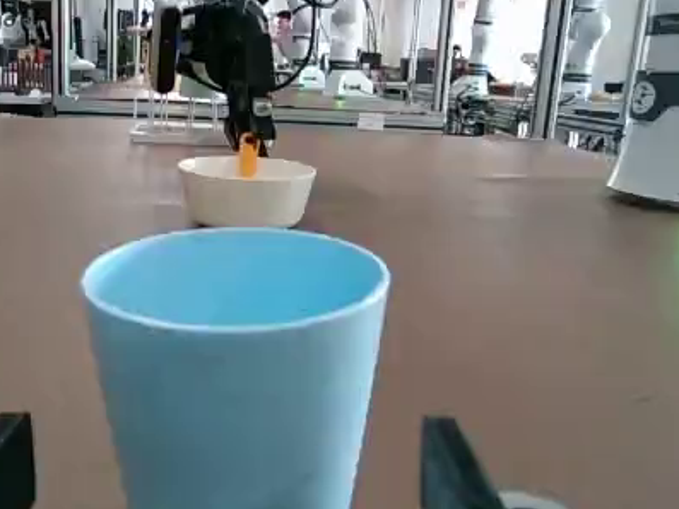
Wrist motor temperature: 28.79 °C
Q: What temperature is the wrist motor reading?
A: 28.79 °C
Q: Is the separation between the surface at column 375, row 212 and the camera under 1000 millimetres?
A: Yes
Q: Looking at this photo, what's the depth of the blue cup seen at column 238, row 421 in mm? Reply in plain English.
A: Approximately 147 millimetres.
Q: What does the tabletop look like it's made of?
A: It looks like a smooth brown board, perhaps wood or laminate.
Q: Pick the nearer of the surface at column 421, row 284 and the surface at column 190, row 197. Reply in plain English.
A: The nearer one is the surface at column 421, row 284.
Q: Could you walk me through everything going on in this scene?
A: A light blue cup stands close to the camera on a brown table, with the dark tips of a gripper on either side of it. Behind it, another black gripper holds something orange over a cream-coloured bowl. Further back there are metal frames and several white robot arms in what looks like a lab or workshop.
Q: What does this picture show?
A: It shows a light blue cup on a brown table in front of a pale bowl, with a black robot gripper holding an orange object over the bowl and more robot arms in the background.
